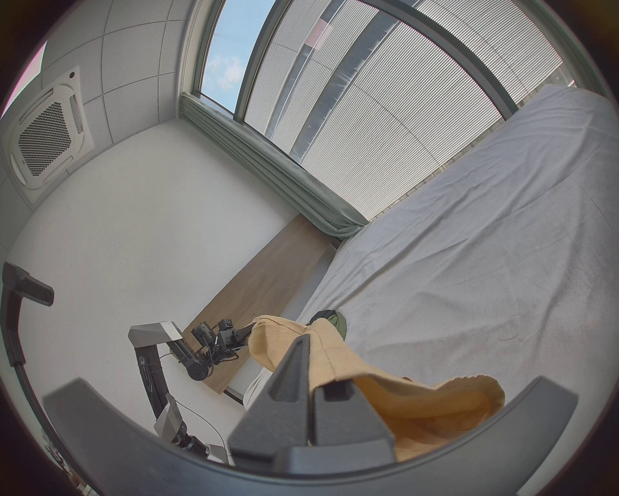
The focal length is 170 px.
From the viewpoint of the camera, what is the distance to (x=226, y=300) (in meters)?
0.95

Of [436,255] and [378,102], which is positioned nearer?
[436,255]

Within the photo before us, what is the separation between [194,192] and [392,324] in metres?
1.58

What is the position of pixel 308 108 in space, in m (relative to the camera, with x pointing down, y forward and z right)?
(-1.028, 1.015, -0.008)

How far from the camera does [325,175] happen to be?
4.308 feet

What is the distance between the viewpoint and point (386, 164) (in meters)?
1.02

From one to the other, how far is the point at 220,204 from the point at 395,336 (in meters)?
1.43

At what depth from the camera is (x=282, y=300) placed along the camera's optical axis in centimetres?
110.0

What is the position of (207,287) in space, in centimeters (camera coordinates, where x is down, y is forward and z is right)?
(25.2, 96.7, -66.5)

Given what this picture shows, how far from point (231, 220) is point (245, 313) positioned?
2.370 feet

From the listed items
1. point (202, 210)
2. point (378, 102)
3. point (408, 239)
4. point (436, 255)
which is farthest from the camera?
point (202, 210)

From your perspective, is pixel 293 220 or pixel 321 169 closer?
pixel 321 169

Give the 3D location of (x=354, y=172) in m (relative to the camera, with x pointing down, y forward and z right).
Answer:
(-0.573, 1.177, 0.338)

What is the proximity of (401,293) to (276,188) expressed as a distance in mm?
1316

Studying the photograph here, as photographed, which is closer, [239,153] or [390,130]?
[390,130]

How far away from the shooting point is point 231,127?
1.24 metres

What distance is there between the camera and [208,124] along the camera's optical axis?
1.29m

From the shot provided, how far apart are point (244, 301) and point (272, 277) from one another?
25.0 cm

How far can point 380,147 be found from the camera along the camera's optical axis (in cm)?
97.0

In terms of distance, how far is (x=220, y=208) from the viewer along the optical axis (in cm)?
124.3

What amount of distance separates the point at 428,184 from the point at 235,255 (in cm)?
135.1

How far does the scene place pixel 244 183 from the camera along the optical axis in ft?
4.74

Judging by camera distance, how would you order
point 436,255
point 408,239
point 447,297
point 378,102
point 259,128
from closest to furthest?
1. point 447,297
2. point 436,255
3. point 408,239
4. point 378,102
5. point 259,128
